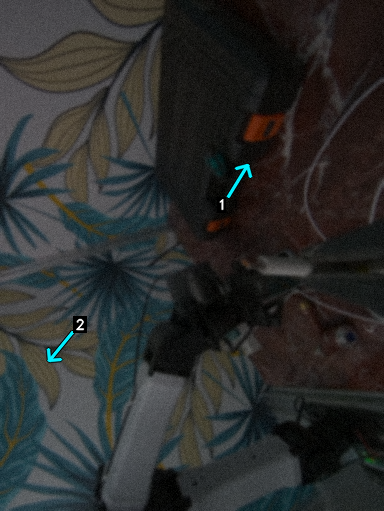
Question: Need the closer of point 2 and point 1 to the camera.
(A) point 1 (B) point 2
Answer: A

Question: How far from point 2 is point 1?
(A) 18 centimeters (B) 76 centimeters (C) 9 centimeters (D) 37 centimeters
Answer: B

